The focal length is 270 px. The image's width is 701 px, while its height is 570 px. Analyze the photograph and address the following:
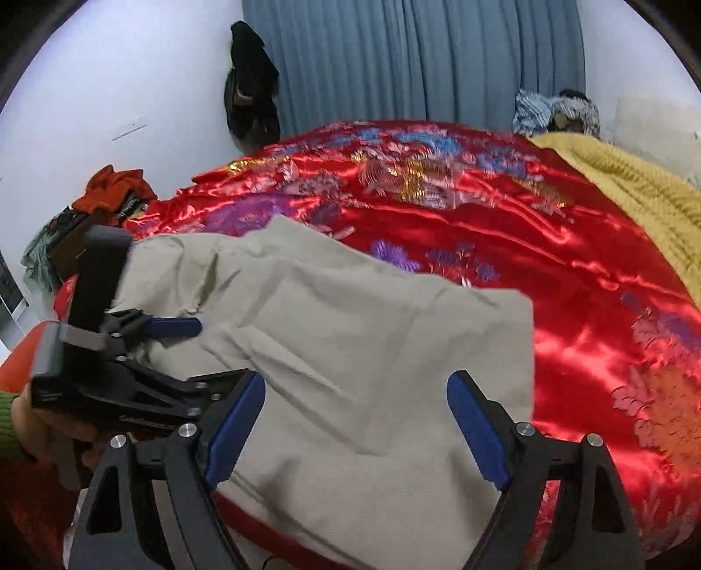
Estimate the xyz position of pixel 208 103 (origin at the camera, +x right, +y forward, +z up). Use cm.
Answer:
(-141.0, 177.5, 188.6)

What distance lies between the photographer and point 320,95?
2023 mm

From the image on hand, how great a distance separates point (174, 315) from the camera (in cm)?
24.3

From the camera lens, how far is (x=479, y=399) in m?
0.084

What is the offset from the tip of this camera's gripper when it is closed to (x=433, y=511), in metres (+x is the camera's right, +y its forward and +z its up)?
(0.032, -0.044, -0.054)

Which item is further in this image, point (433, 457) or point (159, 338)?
point (159, 338)

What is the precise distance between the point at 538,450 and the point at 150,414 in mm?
190

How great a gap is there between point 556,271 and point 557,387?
0.162m

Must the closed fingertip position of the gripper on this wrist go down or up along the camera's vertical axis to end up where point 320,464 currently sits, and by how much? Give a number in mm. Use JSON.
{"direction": "down", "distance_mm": 39}

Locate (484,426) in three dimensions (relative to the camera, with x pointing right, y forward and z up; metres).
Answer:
(0.042, 0.073, -0.041)

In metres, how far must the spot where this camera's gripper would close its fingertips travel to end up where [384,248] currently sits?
0.210

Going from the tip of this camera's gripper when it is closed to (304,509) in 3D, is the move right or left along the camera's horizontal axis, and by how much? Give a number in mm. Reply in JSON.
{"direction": "left", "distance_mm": 23}

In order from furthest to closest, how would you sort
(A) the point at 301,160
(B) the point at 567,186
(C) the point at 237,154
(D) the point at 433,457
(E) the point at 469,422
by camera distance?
(C) the point at 237,154 → (A) the point at 301,160 → (B) the point at 567,186 → (D) the point at 433,457 → (E) the point at 469,422

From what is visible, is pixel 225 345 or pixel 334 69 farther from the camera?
pixel 334 69

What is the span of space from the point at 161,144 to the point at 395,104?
2067mm

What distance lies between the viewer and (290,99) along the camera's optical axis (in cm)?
212.7

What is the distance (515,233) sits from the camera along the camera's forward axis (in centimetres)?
31.7

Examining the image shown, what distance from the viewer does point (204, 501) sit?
0.041 metres

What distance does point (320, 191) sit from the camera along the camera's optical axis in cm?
47.2

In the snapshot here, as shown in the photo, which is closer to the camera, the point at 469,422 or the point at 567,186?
the point at 469,422

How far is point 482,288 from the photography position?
0.246m

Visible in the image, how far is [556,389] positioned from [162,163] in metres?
2.641

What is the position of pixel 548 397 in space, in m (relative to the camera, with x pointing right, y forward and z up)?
(0.143, 0.152, -0.072)

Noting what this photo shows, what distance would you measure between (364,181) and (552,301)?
1.302 feet

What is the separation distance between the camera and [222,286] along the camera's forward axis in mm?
255

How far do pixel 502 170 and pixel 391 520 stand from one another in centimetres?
59.9

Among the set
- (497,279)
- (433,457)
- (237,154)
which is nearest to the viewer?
(433,457)
